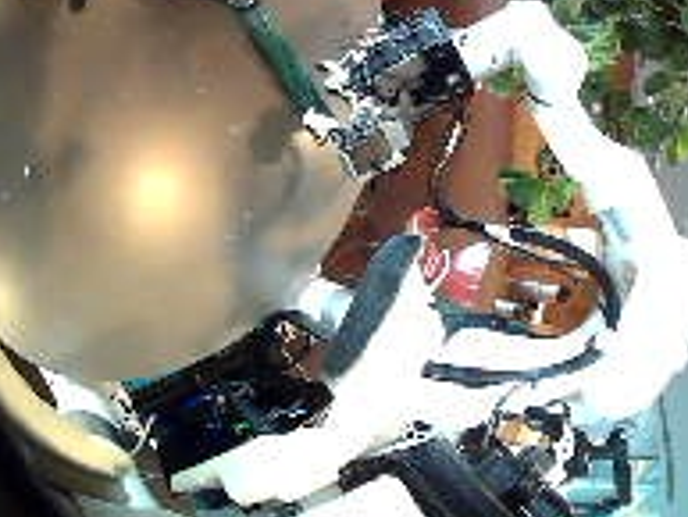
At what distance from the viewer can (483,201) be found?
145.85 inches

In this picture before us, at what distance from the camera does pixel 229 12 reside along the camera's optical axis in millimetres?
266

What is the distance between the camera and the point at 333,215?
52.4cm

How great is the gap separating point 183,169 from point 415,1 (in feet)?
7.702

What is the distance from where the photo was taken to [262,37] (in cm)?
30.3

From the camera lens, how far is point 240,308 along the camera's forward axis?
0.427m

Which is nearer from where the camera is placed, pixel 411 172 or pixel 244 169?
pixel 244 169

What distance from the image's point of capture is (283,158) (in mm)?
414

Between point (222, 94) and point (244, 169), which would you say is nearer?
point (222, 94)

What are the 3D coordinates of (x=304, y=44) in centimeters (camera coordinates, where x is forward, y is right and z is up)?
(36.2, -8.8, 33.7)

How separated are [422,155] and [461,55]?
81.82 inches

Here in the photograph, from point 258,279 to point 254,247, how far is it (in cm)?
5.1

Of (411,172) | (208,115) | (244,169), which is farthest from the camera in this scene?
(411,172)

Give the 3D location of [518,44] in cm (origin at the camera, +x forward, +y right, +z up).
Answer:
(19.8, 18.9, 24.1)

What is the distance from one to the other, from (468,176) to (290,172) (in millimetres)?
3201

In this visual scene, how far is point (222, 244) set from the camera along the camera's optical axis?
383 mm

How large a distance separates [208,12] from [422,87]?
31.7 cm

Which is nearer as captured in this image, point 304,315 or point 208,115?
point 208,115

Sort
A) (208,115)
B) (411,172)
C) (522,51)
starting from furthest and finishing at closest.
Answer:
(411,172) → (208,115) → (522,51)

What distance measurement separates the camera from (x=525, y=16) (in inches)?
7.08

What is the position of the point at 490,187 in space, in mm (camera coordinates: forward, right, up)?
(3863, 2357, 1099)

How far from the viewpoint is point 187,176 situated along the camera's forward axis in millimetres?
321

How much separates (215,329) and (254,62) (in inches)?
15.07
